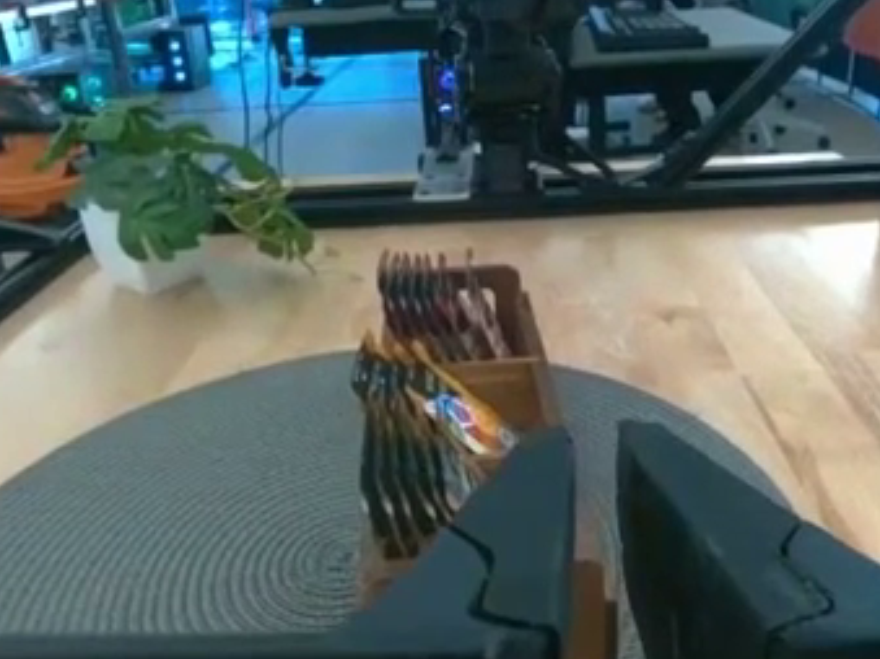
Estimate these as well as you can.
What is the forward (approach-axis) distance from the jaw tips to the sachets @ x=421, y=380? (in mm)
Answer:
203 mm
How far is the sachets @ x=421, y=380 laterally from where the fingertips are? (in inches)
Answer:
left by 1.8 in
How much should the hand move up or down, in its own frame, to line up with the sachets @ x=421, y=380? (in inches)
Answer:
down by 3.4 in
